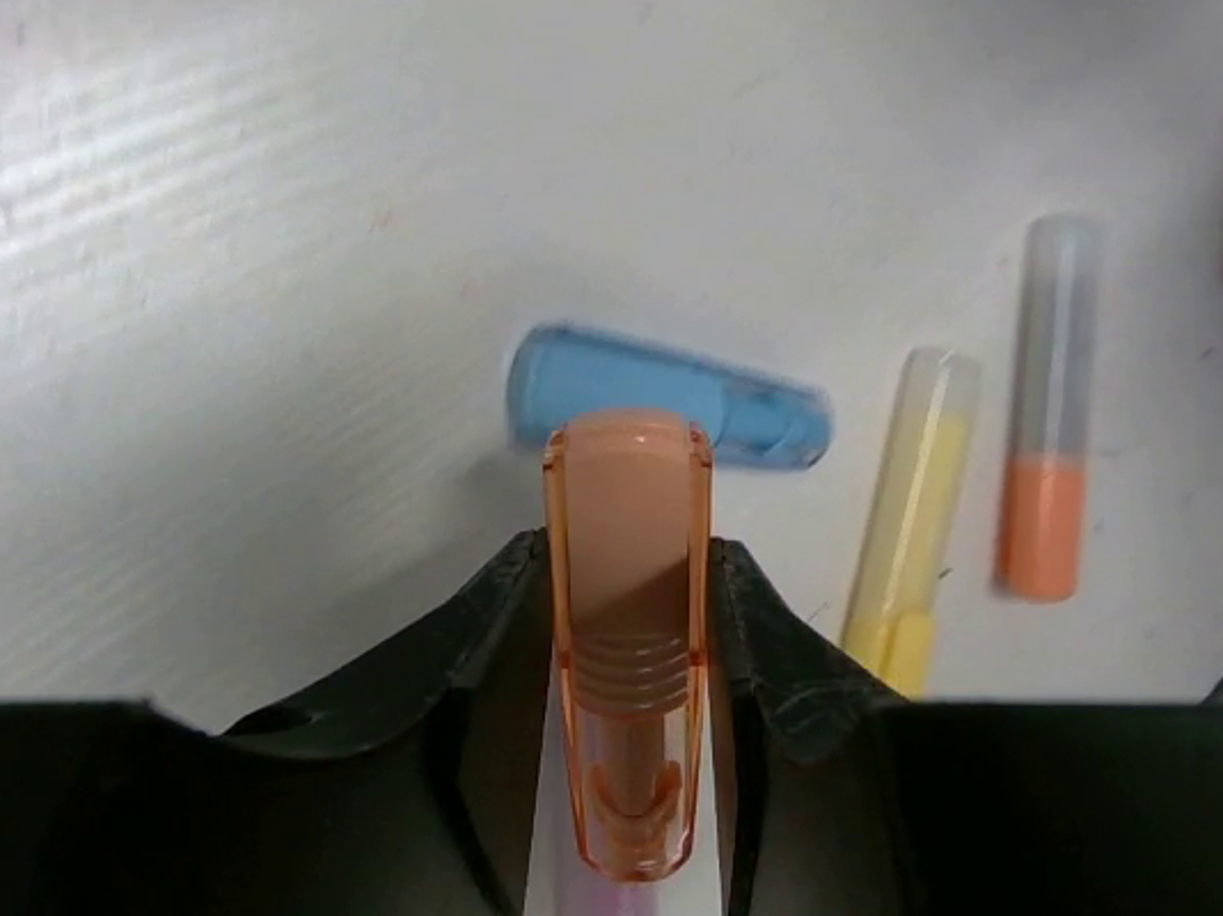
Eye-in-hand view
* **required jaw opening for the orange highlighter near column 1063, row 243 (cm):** 2
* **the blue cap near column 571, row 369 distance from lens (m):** 0.19
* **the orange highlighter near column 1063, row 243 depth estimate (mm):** 272
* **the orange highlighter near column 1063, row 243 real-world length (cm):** 12
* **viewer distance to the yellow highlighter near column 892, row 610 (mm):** 246
